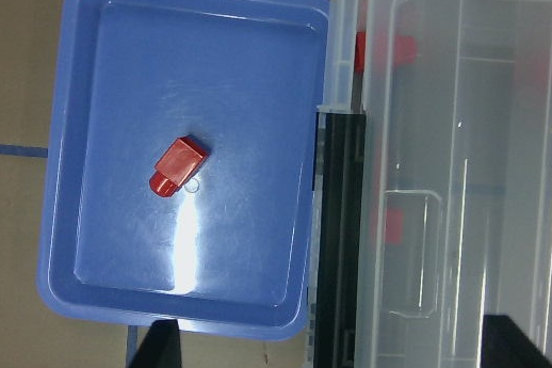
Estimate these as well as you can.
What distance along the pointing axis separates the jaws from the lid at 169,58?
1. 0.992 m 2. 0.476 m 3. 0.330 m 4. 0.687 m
3
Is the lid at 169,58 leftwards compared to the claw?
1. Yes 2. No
1
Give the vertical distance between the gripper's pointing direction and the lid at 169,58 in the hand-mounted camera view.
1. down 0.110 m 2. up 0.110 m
2
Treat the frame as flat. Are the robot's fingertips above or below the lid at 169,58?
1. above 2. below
2
